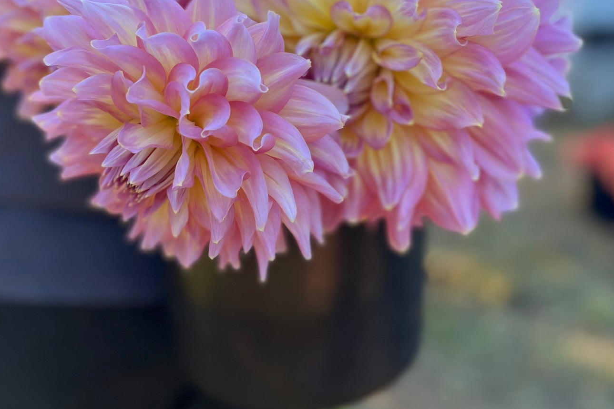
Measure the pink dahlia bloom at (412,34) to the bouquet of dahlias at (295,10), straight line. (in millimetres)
61 millimetres.
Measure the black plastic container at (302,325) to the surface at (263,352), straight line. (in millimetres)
34 millimetres.
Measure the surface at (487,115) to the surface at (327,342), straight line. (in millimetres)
217 millimetres.
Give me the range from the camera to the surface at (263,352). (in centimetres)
66 centimetres.
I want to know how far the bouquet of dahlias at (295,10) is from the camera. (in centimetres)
53 centimetres.
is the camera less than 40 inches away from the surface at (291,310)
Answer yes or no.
Yes.
